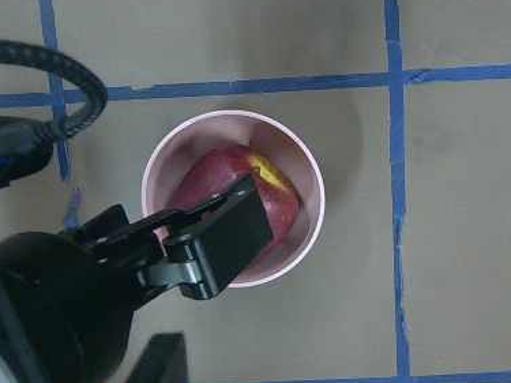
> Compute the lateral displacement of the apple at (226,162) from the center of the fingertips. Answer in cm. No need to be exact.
8 centimeters to the left
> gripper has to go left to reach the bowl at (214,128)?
yes
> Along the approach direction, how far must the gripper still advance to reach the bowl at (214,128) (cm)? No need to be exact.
around 27 centimeters
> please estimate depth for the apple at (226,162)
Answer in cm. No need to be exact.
around 42 centimeters
